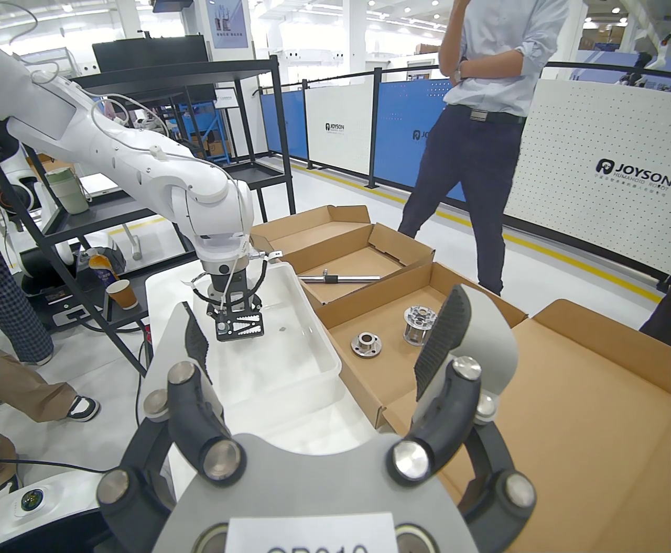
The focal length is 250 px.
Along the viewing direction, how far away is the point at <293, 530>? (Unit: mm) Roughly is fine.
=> Approx. 46mm
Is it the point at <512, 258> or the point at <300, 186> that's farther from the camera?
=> The point at <300, 186>
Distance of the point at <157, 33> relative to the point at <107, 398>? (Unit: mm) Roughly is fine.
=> Approx. 4532mm
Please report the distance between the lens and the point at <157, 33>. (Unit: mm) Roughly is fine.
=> Approx. 3076mm
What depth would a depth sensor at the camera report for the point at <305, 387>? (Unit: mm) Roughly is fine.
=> Approx. 319mm
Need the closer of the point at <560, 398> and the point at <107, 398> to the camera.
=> The point at <560, 398>
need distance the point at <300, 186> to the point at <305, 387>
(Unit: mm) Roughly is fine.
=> Approx. 3148mm
